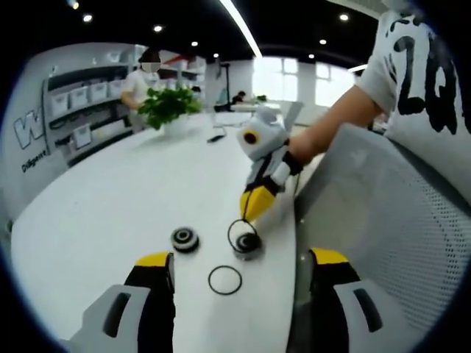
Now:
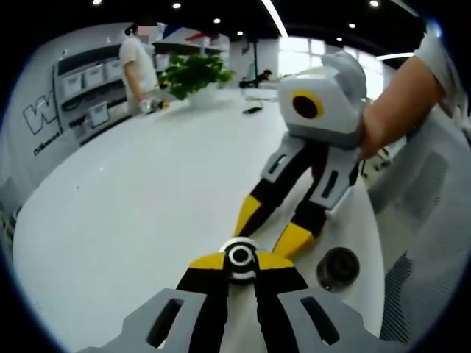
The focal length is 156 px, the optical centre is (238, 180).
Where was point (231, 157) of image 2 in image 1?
[190, 179]
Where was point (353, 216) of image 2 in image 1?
[272, 214]
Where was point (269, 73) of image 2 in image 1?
[243, 94]
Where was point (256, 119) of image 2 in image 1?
[218, 146]
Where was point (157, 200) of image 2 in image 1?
[140, 209]
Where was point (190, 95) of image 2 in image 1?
[165, 126]
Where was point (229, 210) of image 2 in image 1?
[184, 213]
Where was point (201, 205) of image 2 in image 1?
[167, 211]
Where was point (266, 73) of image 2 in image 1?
[241, 94]
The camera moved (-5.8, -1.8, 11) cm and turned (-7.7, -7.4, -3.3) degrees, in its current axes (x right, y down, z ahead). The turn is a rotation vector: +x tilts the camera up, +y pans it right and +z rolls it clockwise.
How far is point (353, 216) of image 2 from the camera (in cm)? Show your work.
In image 1: (272, 214)
Lens distortion: too large to triangulate
Depth ≈ 16.5 cm
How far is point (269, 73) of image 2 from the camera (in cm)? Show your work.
In image 1: (243, 94)
Lens distortion: too large to triangulate
Depth ≈ 334.8 cm
